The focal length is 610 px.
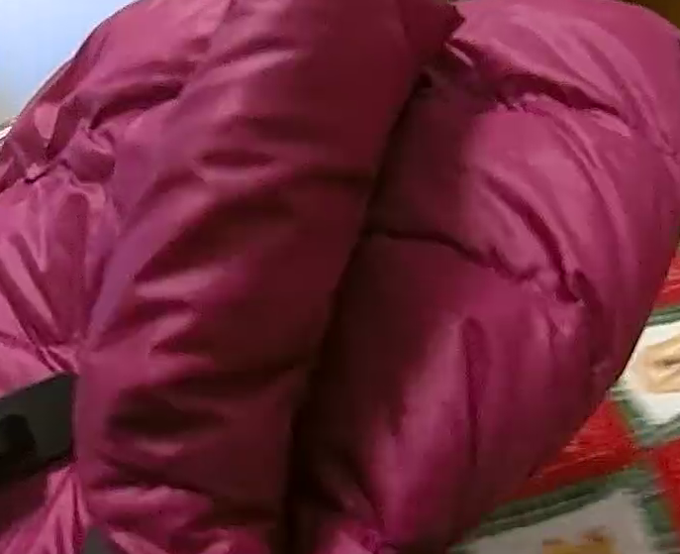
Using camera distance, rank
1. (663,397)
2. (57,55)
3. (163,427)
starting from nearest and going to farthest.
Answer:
(163,427) → (663,397) → (57,55)

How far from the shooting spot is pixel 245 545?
68 mm

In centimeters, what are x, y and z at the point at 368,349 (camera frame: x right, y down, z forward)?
(0.4, 1.0, 8.5)

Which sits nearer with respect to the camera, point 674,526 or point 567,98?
point 567,98

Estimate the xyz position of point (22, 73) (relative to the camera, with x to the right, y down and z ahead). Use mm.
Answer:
(-1214, -820, 2052)

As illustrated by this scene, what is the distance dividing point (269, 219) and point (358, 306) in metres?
0.023

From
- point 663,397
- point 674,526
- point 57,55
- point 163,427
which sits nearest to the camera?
point 163,427

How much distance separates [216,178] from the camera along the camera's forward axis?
0.224ft

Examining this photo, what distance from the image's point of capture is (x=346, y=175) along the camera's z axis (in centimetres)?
7.7

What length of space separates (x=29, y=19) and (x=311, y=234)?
2.416 meters

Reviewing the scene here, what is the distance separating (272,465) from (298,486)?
1.1 cm

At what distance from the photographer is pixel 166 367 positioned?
66mm

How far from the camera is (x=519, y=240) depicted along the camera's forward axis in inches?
3.56

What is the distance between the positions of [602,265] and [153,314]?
0.067 metres

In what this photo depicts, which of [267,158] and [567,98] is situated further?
[567,98]

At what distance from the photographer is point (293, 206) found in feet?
0.237

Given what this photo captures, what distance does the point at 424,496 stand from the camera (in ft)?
0.257

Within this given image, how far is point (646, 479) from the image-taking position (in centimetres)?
18.9

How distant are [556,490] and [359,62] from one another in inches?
6.98

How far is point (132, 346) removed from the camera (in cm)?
6.7

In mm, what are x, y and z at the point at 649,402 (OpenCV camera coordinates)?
(124, 47, 214)

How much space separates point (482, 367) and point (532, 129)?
42 mm

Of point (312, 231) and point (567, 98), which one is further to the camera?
point (567, 98)
